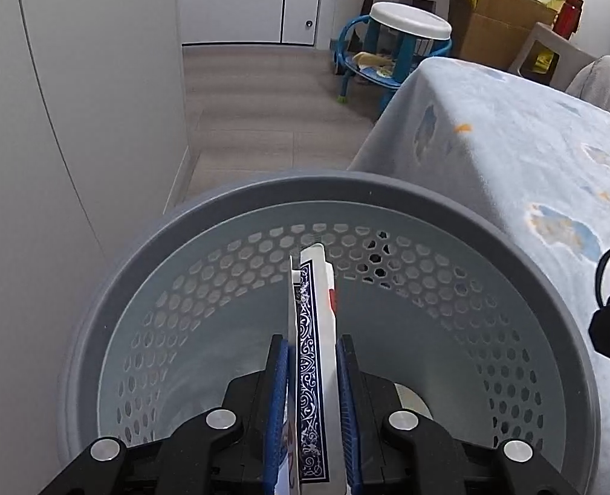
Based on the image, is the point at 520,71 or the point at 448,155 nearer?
the point at 448,155

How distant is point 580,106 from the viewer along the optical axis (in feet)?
1.543

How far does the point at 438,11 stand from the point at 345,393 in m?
1.506

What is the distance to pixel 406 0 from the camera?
1.139 meters

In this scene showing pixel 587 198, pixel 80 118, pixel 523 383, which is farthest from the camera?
pixel 80 118

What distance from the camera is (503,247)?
0.656 feet

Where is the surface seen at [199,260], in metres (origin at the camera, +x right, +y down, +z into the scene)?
(-0.063, 0.007, 0.217)

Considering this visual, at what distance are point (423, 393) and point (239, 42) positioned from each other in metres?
1.754

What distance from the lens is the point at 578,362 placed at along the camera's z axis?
15.0 cm

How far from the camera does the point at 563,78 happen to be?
95.4 centimetres

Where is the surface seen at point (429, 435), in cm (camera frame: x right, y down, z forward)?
(2.7, 4.0, 6.9)

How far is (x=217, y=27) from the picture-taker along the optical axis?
1511 millimetres

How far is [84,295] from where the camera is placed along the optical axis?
429 mm

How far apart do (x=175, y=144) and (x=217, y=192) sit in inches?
27.46

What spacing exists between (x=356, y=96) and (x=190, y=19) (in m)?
0.905

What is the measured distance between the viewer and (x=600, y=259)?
232mm

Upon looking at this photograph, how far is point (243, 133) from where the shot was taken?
42.81 inches

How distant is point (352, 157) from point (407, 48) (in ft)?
1.283

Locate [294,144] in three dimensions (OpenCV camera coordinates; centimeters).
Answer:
(-3.1, -30.4, 107.0)

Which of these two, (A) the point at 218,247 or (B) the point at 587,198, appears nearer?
(A) the point at 218,247

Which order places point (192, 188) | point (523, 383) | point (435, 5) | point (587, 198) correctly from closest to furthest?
point (523, 383) → point (587, 198) → point (192, 188) → point (435, 5)

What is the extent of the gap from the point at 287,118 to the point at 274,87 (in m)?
0.234

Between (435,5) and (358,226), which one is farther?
(435,5)
